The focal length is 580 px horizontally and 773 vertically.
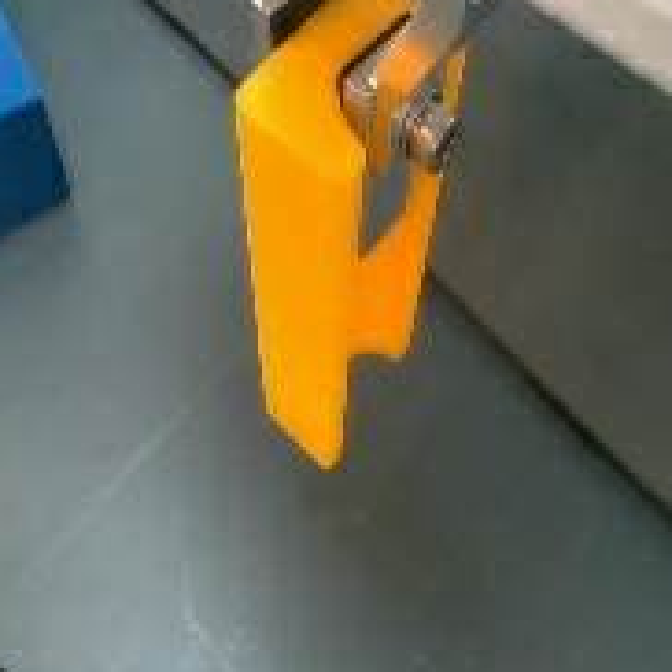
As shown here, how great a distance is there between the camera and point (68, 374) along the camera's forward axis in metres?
0.248

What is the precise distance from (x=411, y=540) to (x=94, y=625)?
12.0 cm

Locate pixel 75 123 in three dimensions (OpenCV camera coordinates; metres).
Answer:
(-0.148, -0.090, 0.315)

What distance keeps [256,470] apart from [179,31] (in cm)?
23.2

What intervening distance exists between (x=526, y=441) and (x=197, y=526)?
5.48 inches

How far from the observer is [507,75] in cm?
25.5

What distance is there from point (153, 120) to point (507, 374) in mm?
217

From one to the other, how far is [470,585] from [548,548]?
34 millimetres

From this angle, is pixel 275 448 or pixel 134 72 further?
pixel 134 72

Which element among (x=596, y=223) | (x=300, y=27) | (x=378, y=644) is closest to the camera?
(x=300, y=27)

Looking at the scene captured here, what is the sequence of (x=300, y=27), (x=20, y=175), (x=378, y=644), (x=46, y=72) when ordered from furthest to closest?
(x=46, y=72)
(x=20, y=175)
(x=378, y=644)
(x=300, y=27)

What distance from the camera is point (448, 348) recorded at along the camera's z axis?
268 millimetres

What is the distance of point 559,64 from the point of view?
244mm

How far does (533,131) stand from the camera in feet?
0.822

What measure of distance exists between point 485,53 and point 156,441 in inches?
7.59

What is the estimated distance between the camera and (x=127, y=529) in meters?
0.222

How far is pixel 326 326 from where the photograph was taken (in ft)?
0.483

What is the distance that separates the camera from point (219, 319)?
0.873ft

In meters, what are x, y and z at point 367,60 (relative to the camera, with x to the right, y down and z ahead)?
(0.007, -0.044, 0.121)

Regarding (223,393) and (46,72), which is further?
(46,72)

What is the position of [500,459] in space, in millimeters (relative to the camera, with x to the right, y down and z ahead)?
(68, 39, 247)

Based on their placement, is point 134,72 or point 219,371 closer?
point 219,371

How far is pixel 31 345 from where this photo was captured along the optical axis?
0.253 metres
